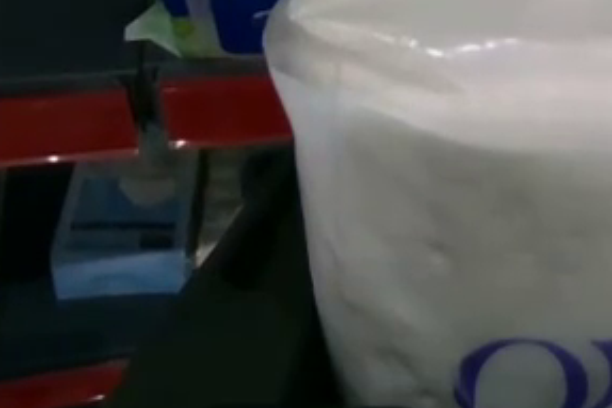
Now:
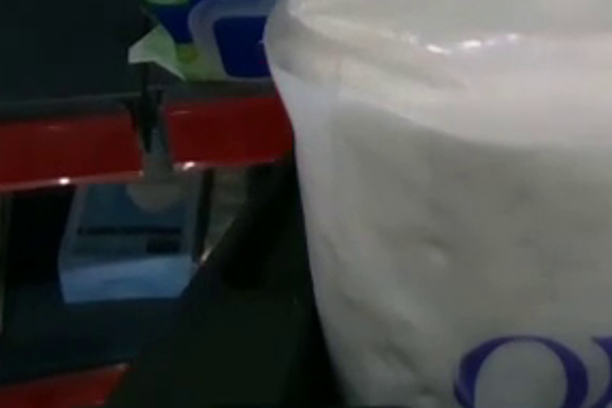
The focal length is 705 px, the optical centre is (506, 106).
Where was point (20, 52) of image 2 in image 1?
[16, 30]
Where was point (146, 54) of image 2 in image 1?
[142, 32]
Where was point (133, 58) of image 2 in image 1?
[129, 36]
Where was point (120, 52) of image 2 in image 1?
[116, 30]
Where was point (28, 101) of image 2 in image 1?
[24, 78]
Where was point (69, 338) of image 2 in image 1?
[61, 334]
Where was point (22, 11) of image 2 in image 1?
out of view
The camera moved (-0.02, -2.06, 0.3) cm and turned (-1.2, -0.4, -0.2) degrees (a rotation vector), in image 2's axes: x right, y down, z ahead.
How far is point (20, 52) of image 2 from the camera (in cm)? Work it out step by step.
Same point in image 1: (16, 30)
Lens distortion: small
With the camera's turn undone = (16, 30) rotated by (1.2, 0.4, 0.2) degrees = (22, 14)
Parallax in y = 14 − 52 = -38 px
Pixels from centre = 14 − 106 = -92 px
Depth = (focal length × move down − pixels from centre × move ahead) ÷ parallax = (705 × (-2.06) − (-92) × 0.3) ÷ (-38) = (-1452.3 − (-27.6)) ÷ (-38) = -1424.7 ÷ (-38) = 37.5 cm
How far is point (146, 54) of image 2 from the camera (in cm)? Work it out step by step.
Same point in image 1: (142, 32)
Lens distortion: small
With the camera's turn undone = (142, 32) rotated by (1.2, 0.4, 0.2) degrees = (148, 16)
Parallax in y = 16 − 54 = -38 px
Pixels from centre = 16 − 106 = -90 px
Depth = (focal length × move down − pixels from centre × move ahead) ÷ parallax = (705 × (-2.06) − (-90) × 0.3) ÷ (-38) = (-1452.3 − (-27)) ÷ (-38) = -1425.3 ÷ (-38) = 37.5 cm
